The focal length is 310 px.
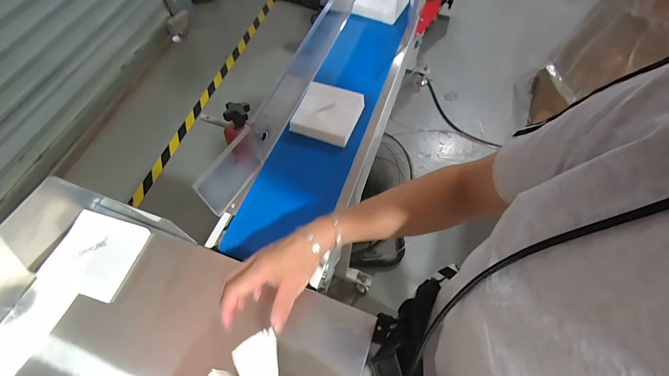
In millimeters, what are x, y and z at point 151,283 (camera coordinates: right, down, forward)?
(-280, 146, 470)

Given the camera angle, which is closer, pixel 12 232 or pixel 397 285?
pixel 12 232

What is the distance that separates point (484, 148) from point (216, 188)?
1.455m

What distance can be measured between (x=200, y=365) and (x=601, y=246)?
18.47 inches

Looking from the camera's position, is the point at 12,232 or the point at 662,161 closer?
the point at 662,161

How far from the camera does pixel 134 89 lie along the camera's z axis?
71.39 inches

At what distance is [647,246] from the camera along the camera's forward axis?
0.163 m

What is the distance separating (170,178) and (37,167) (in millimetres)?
682

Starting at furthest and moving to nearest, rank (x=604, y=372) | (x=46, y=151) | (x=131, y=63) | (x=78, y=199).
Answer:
1. (x=131, y=63)
2. (x=46, y=151)
3. (x=78, y=199)
4. (x=604, y=372)

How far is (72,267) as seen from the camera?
1.528 feet

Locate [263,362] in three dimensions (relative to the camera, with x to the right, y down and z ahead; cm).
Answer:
(-7.4, 18.1, 31.8)

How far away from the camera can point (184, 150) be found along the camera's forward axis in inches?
63.07

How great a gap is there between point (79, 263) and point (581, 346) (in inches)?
23.92

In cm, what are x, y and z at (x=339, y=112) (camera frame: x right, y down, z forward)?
(1.0, -15.0, 61.3)

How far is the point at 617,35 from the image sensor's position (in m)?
1.274

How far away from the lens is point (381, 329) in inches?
45.12

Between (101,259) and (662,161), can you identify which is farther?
(101,259)

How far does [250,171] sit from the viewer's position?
1.770 ft

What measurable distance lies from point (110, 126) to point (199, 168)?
0.633 m

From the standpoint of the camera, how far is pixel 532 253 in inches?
8.55

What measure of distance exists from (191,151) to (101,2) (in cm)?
90.3

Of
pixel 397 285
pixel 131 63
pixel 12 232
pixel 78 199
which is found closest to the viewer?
pixel 12 232

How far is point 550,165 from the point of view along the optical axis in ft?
0.848
